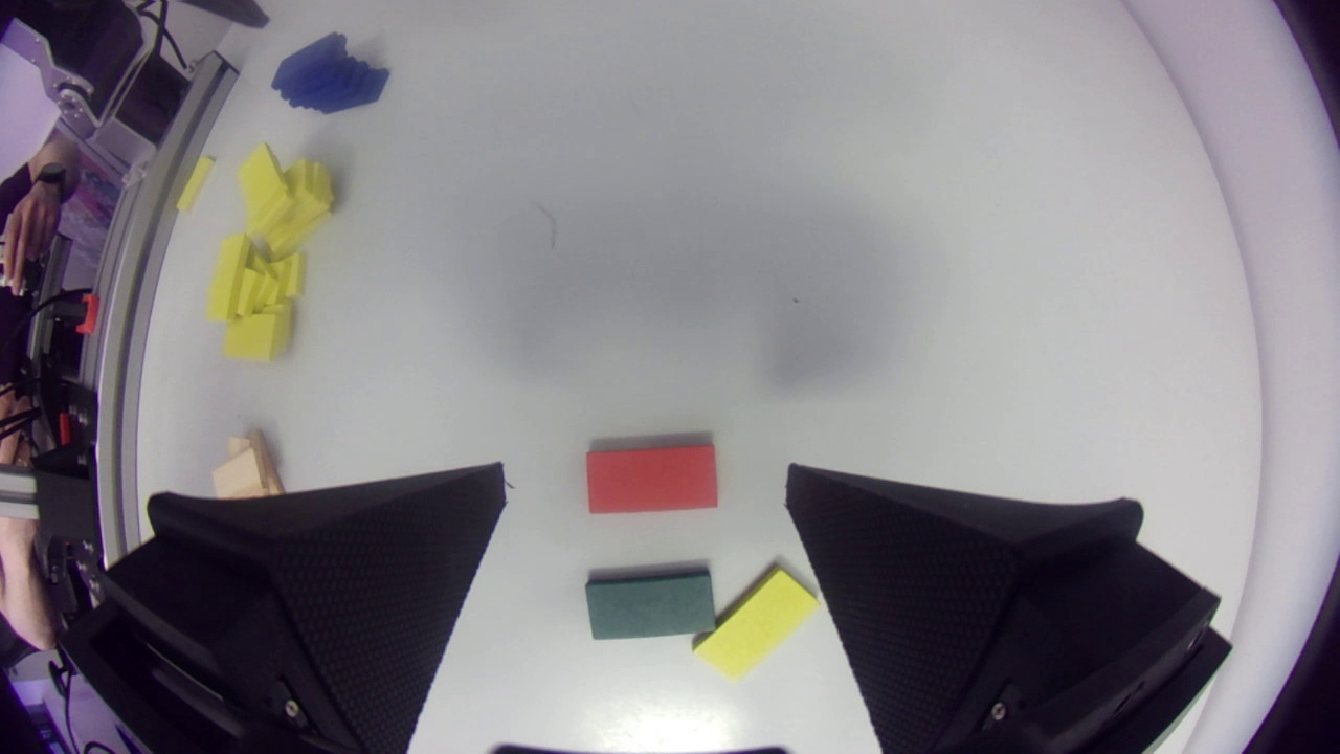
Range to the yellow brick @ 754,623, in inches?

Its depth is about 5.5 in.

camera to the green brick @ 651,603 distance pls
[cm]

14.3 cm.

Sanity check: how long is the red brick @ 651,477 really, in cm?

Around 4.1 cm long.

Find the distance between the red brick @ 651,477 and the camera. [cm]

The depth is 15.1 cm.

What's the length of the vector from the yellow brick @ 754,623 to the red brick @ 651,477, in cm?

6.2 cm

